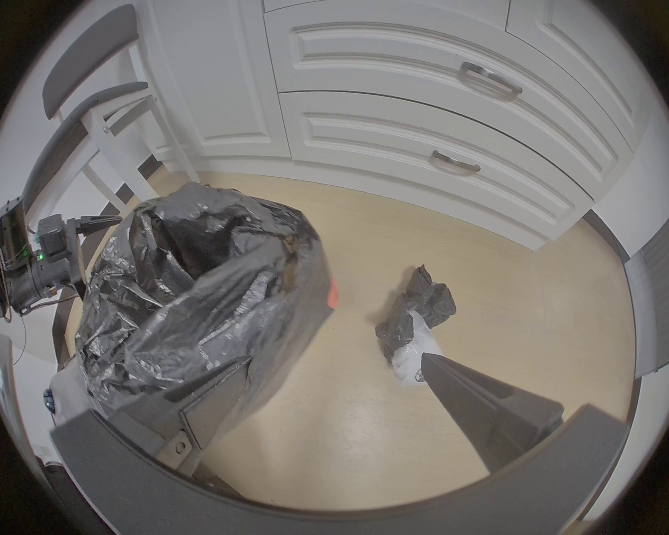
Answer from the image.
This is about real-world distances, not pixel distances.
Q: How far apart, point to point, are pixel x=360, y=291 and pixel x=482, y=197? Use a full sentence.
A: In the real scene, pixel x=360, y=291 and pixel x=482, y=197 are separated by 0.372 meters, point to point.
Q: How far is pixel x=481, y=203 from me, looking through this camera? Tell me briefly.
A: The camera sees pixel x=481, y=203 at a depth of 0.356 meters.
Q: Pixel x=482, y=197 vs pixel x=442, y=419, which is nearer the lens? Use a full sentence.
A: Between pixel x=482, y=197 and pixel x=442, y=419, the one closer to the camera is pixel x=442, y=419.
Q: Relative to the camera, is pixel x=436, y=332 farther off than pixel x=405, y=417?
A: Yes.
